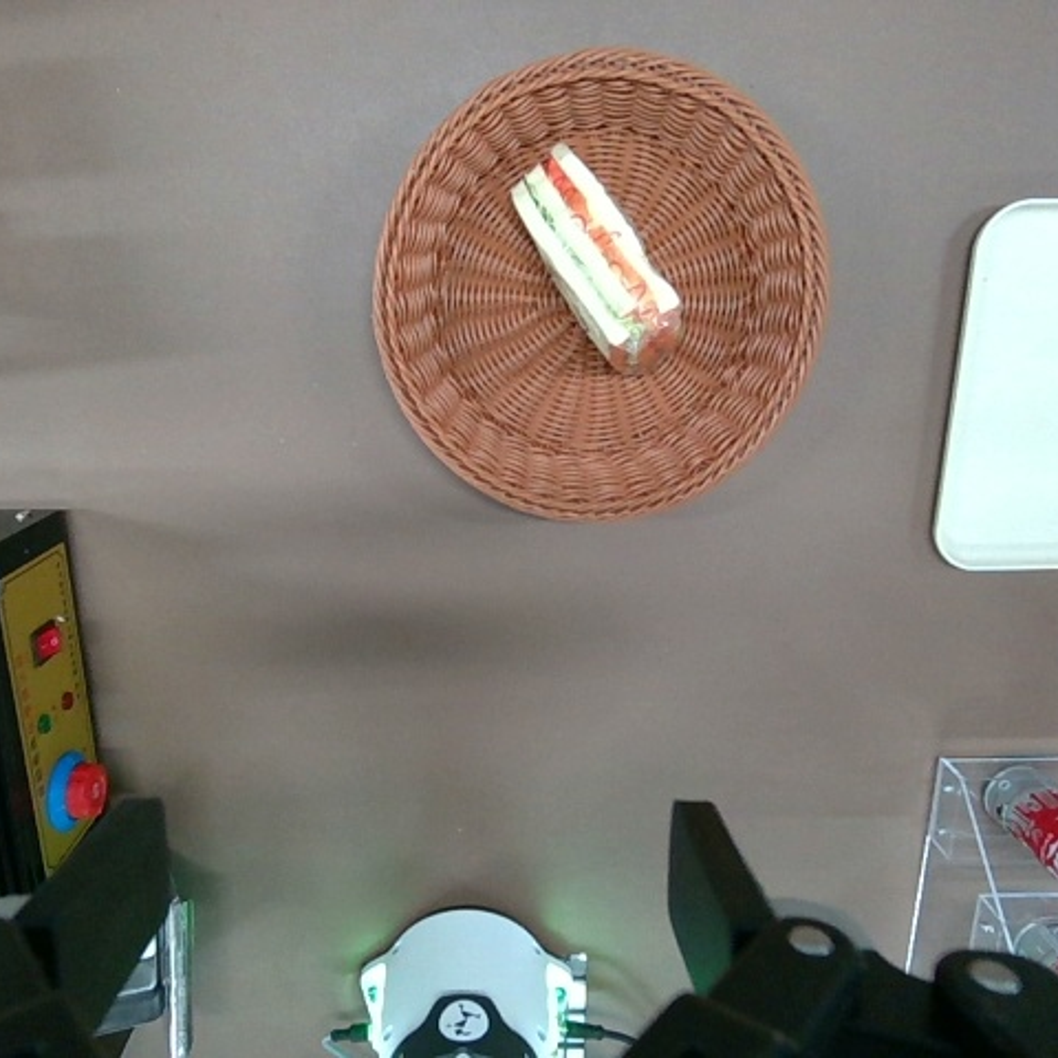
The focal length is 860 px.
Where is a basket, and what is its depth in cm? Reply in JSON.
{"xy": [494, 364], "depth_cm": 60.8}
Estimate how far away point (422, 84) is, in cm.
56.4
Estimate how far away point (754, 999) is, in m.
0.092
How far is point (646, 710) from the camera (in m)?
0.692
